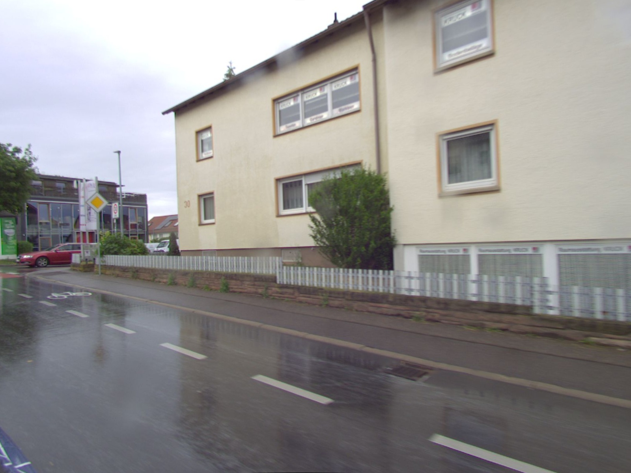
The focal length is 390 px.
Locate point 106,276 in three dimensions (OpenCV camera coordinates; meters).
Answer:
(-7.56, 1.40, 13.97)

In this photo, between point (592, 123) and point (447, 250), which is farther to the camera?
point (447, 250)

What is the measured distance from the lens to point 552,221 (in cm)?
771

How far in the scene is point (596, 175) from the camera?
728 cm

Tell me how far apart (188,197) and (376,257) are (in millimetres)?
10758

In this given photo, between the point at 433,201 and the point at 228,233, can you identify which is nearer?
the point at 433,201

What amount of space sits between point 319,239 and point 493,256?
5625 millimetres

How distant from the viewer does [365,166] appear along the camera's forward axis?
1156 centimetres

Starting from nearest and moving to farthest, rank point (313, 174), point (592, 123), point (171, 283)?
1. point (592, 123)
2. point (171, 283)
3. point (313, 174)

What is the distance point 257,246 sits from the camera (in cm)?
1478

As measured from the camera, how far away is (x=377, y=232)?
32.5 ft

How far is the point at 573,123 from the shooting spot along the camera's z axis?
747 centimetres

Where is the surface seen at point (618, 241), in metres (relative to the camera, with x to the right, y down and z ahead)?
(5.35, 0.09, 7.15)

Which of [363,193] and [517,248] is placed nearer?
[517,248]

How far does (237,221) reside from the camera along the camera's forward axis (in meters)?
15.6

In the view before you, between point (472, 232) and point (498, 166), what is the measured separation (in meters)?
1.44

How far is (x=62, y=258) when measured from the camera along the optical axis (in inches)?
925

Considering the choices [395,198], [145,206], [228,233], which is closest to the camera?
[395,198]

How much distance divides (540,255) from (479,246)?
1157 mm

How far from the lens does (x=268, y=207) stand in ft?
47.1

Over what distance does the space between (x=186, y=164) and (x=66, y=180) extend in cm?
3906

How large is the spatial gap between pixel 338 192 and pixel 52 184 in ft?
161

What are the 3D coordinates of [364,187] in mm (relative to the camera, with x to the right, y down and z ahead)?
(1237, -1216, 10109)
